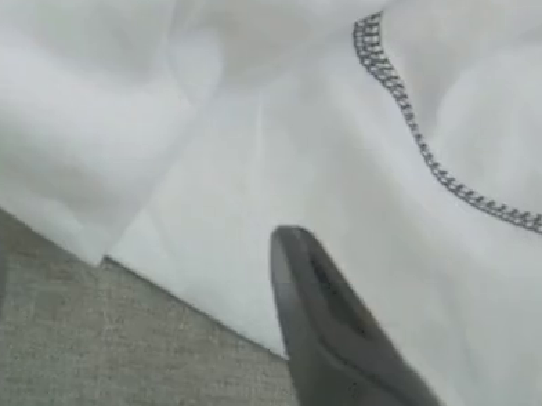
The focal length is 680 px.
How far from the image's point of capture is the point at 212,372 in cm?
14.4

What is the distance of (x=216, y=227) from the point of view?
15.3 cm

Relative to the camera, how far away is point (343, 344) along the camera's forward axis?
0.095 meters

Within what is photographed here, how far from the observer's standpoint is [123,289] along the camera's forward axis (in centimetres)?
14.2

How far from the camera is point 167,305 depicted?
0.145m

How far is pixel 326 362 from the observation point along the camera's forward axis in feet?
0.305

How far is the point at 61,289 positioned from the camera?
0.447 feet
